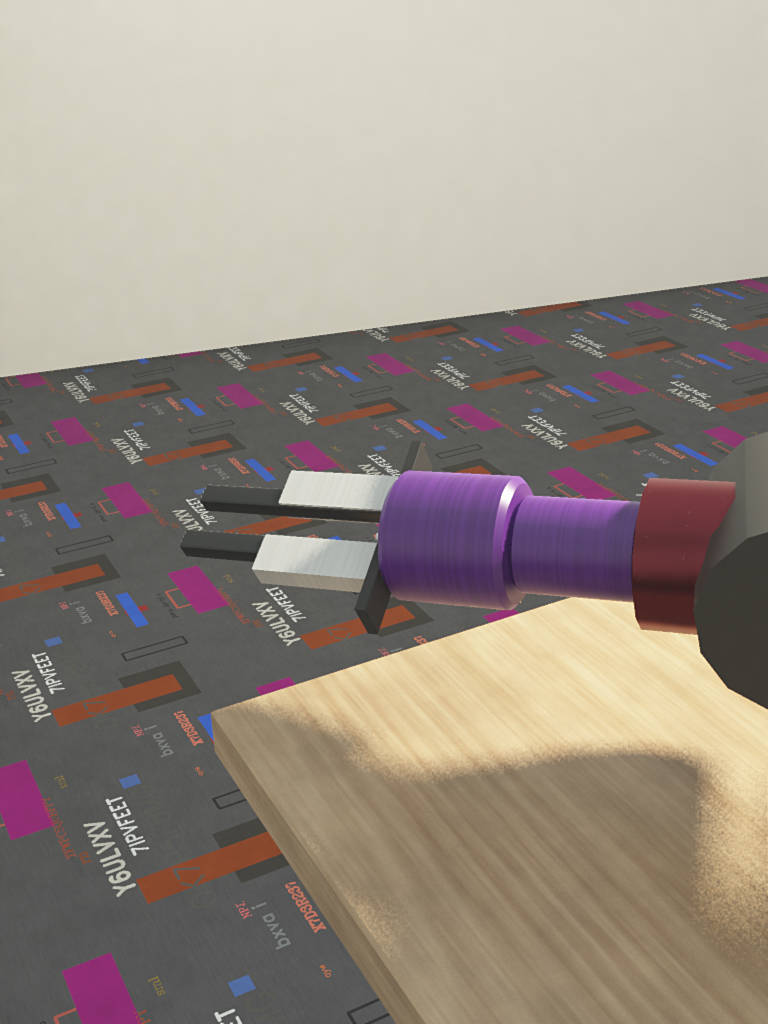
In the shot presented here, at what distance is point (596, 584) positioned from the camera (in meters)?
0.583

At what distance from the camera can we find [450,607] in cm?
205.1

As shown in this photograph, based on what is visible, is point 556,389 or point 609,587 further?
point 556,389

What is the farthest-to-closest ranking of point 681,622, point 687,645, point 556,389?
point 556,389, point 687,645, point 681,622

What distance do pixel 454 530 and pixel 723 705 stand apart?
0.185m

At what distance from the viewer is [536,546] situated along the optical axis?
588 millimetres

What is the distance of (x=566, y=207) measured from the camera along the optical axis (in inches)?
132.00

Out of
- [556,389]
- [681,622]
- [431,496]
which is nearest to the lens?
[681,622]

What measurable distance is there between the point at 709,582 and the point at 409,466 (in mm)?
186

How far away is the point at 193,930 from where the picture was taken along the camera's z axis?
1436mm

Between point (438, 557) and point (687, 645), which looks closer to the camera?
point (438, 557)

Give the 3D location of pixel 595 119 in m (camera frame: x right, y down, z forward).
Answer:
(0.552, -1.024, 3.272)

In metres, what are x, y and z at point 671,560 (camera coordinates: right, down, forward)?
(0.126, 0.021, 0.551)

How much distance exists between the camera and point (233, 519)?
7.726 feet

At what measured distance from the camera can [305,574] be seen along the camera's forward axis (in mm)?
635

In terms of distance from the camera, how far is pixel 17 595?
2125mm

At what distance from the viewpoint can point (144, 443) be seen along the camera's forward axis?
2.685 m

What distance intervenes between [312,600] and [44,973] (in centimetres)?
82.7

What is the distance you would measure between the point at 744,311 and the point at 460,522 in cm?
297.2

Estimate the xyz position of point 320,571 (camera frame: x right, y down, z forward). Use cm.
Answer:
(-3.2, 3.0, 63.3)

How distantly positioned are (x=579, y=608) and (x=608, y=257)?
9.364ft

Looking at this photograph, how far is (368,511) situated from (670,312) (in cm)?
288.4

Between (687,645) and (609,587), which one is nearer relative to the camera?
(609,587)
